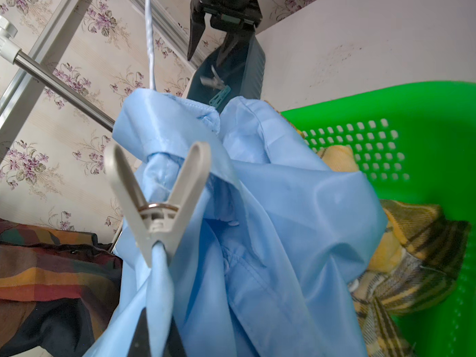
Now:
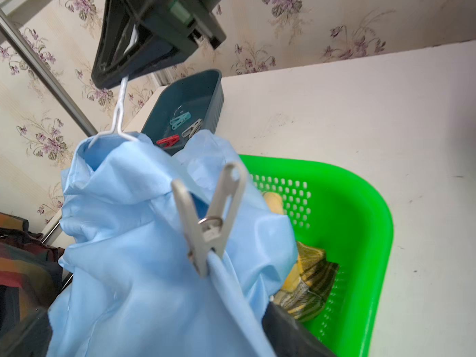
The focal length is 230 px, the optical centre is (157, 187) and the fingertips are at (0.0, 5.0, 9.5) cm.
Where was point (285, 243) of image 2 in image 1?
[362, 208]
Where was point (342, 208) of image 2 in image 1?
[456, 139]
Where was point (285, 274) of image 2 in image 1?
[370, 250]
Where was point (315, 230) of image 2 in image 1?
[418, 181]
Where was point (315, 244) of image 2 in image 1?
[421, 199]
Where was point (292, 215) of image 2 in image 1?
[378, 168]
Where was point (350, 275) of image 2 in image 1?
out of view
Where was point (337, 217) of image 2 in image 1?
[449, 154]
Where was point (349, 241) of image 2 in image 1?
out of view
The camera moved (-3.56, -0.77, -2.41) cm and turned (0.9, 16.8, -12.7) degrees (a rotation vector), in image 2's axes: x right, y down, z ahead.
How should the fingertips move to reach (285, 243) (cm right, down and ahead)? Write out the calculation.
In image 1: (362, 208)
Lens distortion: small
With the camera's turn undone = (362, 208) rotated by (-0.9, -16.8, 12.7) degrees = (257, 238)
Parallax in x = 257 - 285 = -28 px
Pixels from centre = 257 - 157 = 100 px
Depth = (focal length · move right - pixels from centre · move ahead) / parallax = (230 · (-3.56) - 100 · (-2.41)) / (-28) = (-818.8 - (-241)) / (-28) = -577.8 / (-28) = 20.6 cm
Right of the camera ≈ 11.4 cm
Down from the camera ≈ 4.7 cm
Offset = (right, down, depth) - fingertips = (11.4, 4.7, 20.6) - (0.0, 5.0, 9.5) = (11.4, -0.3, 11.1) cm
Would the fingertips close on that exact spot? no
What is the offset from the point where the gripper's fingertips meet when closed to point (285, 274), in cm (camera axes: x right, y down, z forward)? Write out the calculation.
In image 1: (370, 250)
Lens distortion: small
With the camera's turn undone = (370, 250) rotated by (-0.9, -16.8, 12.7) degrees = (255, 273)
Parallax in x = 255 - 285 = -30 px
Pixels from centre = 255 - 157 = 98 px
Depth = (focal length · move right - pixels from centre · move ahead) / parallax = (230 · (-3.56) - 98 · (-2.41)) / (-30) = (-818.8 - (-236.18)) / (-30) = -582.62 / (-30) = 19.4 cm
Right of the camera ≈ 10.8 cm
Down from the camera ≈ 6.9 cm
Offset = (right, down, depth) - fingertips = (10.8, 6.9, 19.4) - (0.0, 5.0, 9.5) = (10.8, 1.9, 9.9) cm
Would the fingertips close on that exact spot? no
